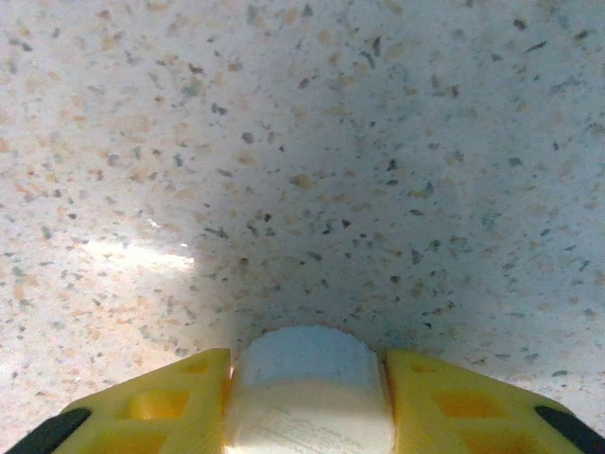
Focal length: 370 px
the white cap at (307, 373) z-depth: 3.0 in.
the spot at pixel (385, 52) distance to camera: 2.6 in.
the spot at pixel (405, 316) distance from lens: 3.5 in.
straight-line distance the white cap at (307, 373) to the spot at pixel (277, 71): 2.4 in.
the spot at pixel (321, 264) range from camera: 3.3 in.
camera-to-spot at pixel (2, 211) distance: 3.4 in.
